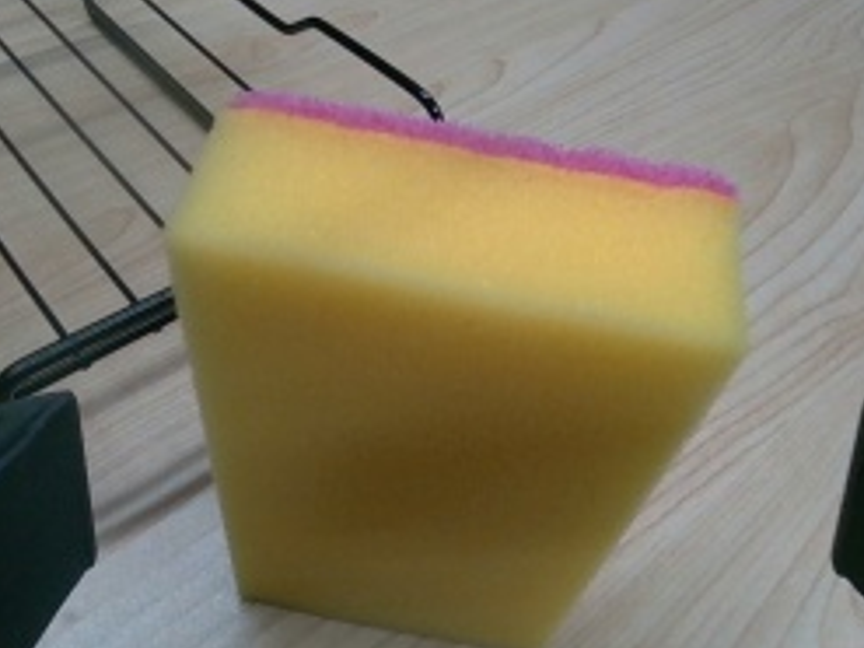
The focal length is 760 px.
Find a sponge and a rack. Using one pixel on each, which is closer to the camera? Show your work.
Sponge: pixel (459, 288), depth ≈ 8.9 cm
Rack: pixel (15, 155), depth ≈ 25.5 cm
Comparison: 8.9 < 25.5
Closer to the camera: sponge
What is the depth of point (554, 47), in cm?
32.4
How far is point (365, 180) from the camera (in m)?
0.096
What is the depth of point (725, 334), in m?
0.088
